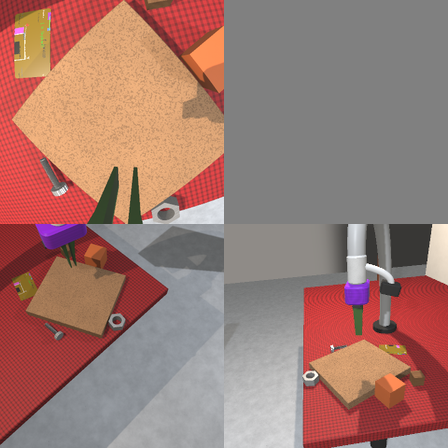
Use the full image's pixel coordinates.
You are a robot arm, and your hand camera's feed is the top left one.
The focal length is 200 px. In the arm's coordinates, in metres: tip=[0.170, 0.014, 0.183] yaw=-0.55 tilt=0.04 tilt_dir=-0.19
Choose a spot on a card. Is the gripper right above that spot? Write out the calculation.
Card: pixel (32, 43)
Where the gripper would land: (129, 127)
Offset right in the picture ≈ -0.123 m
Offset up in the picture ≈ 0.099 m
Picture right, in the arm's axes = (cos(yaw), sin(yaw)) = (cos(-0.55), sin(-0.55)) = (0.853, -0.523)
Picture up, in the arm's axes = (-sin(yaw), cos(yaw)) = (0.523, 0.853)
Move = offset right × picture right + offset up × picture up = -0.123 × (0.853, -0.523) + 0.099 × (0.523, 0.853) = (-0.053, 0.149) m
New position = tip + move = (0.170, 0.014) + (-0.053, 0.149) = (0.117, 0.163) m
Length of the move = √((-0.053)² + 0.149²) = 0.158 m
Lined up (within 0.02 m)? 0.158 ≥ 0.02, so no
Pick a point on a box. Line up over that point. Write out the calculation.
Box: pixel (125, 114)
Where the gripper would land: (129, 127)
Offset right in the picture ≈ -0.005 m
Offset up in the picture ≈ 0.014 m
Picture right, in the arm's axes = (cos(yaw), sin(yaw)) = (cos(-0.55), sin(-0.55)) = (0.853, -0.523)
Picture up, in the arm's axes = (-sin(yaw), cos(yaw)) = (0.523, 0.853)
Move = offset right × picture right + offset up × picture up = -0.005 × (0.853, -0.523) + 0.014 × (0.523, 0.853) = (0.003, 0.015) m
New position = tip + move = (0.170, 0.014) + (0.003, 0.015) = (0.173, 0.029) m
Length of the move = √(0.003² + 0.015²) = 0.015 m
Lined up before the move (within 0.02 m)? 0.015 < 0.02, so yes
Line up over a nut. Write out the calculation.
Nut: pixel (167, 214)
Where the gripper would land: (129, 127)
Offset right in the picture ≈ 0.053 m
Offset up in the picture ≈ -0.141 m
Picture right, in the arm's axes = (cos(yaw), sin(yaw)) = (cos(-0.55), sin(-0.55)) = (0.853, -0.523)
Picture up, in the arm's axes = (-sin(yaw), cos(yaw)) = (0.523, 0.853)
Move = offset right × picture right + offset up × picture up = 0.053 × (0.853, -0.523) + (-0.141) × (0.523, 0.853) = (-0.029, -0.148) m
New position = tip + move = (0.170, 0.014) + (-0.029, -0.148) = (0.141, -0.134) m
Length of the move = √((-0.029)² + (-0.148)²) = 0.151 m
Lined up before the move (within 0.02 m)? 0.151 ≥ 0.02, so no
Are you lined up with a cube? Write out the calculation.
Cube: pixel (215, 59)
Where the gripper would land: (129, 127)
Offset right in the picture ≈ 0.083 m
Offset up in the picture ≈ 0.075 m
Picture right, in the arm's axes = (cos(yaw), sin(yaw)) = (cos(-0.55), sin(-0.55)) = (0.853, -0.523)
Picture up, in the arm's axes = (-sin(yaw), cos(yaw)) = (0.523, 0.853)
Move = offset right × picture right + offset up × picture up = 0.083 × (0.853, -0.523) + 0.075 × (0.523, 0.853) = (0.110, 0.021) m
New position = tip + move = (0.170, 0.014) + (0.110, 0.021) = (0.280, 0.035) m
Length of the move = √(0.110² + 0.021²) = 0.112 m
Lined up (within 0.02 m)? 0.112 ≥ 0.02, so no
